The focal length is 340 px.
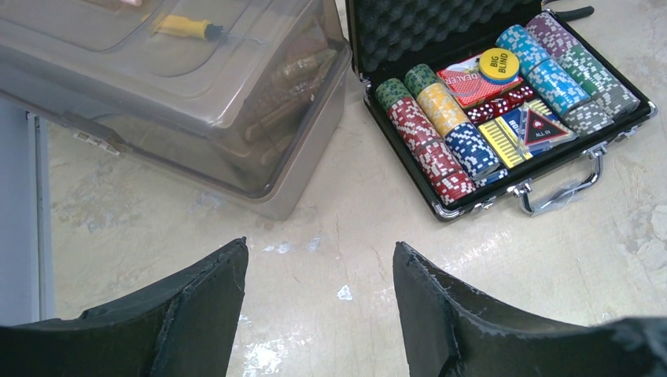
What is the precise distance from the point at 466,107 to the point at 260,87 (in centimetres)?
28.3

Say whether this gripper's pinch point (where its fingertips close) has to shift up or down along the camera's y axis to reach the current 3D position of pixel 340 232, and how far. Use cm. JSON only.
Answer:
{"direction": "down", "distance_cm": 2.5}

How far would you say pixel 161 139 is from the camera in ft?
0.966

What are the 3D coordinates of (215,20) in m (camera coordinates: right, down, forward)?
(-0.100, -0.139, 0.273)

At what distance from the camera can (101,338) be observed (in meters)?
0.054

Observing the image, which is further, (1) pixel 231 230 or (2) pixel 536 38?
(2) pixel 536 38

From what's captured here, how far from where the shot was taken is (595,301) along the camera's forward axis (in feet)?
1.177

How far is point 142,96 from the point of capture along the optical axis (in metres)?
0.253

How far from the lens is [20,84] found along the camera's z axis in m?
0.343

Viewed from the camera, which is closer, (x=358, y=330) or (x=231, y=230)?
(x=358, y=330)

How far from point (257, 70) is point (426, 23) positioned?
27.1 cm

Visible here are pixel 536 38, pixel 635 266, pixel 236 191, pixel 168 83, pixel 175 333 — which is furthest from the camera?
pixel 536 38

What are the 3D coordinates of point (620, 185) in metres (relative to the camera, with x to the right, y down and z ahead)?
(0.340, -0.007, 0.403)

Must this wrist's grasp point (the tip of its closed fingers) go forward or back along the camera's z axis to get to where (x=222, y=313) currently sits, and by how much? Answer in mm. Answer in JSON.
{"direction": "back", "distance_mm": 36}

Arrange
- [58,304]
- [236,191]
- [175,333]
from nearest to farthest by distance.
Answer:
[175,333] → [236,191] → [58,304]

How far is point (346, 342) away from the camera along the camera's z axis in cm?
36.5

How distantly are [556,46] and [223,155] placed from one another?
0.442 metres

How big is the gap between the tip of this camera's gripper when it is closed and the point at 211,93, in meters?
0.161

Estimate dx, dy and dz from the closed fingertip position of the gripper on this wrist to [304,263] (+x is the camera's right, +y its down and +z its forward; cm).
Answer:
(-3.2, 6.1, 25.4)

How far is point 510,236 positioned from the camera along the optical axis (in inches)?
15.44

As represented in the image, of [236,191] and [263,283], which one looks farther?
[263,283]

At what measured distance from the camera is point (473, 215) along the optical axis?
406mm

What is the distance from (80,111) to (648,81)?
2.267 ft

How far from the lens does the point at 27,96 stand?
1.207 ft

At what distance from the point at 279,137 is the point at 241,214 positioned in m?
0.157

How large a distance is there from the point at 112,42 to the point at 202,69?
89 millimetres

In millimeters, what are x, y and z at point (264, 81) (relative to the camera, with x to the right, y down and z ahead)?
(-58, -87, 266)
